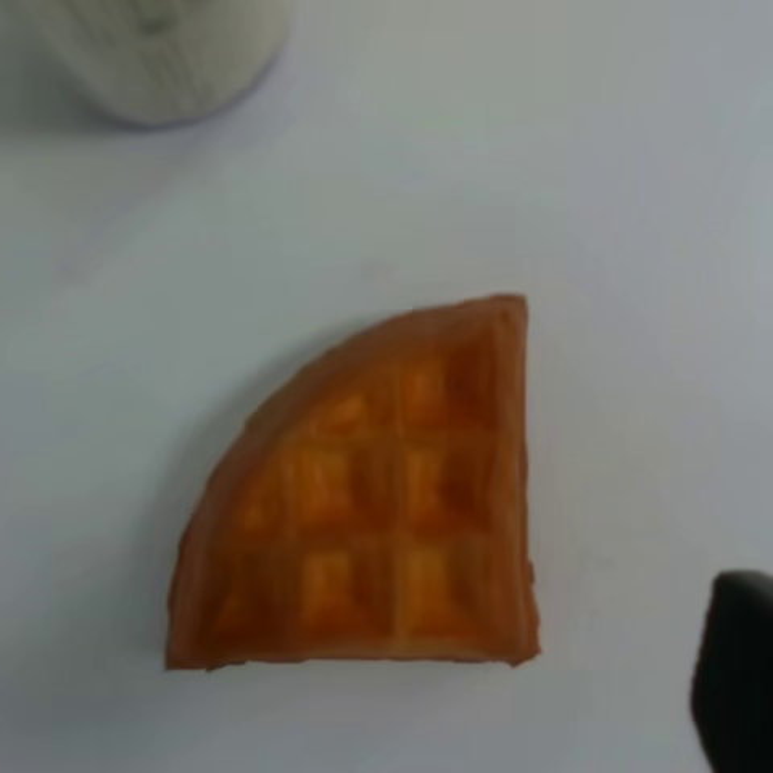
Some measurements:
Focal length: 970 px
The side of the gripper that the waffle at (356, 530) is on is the right.
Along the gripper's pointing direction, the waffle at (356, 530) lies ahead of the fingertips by 0.08 metres.
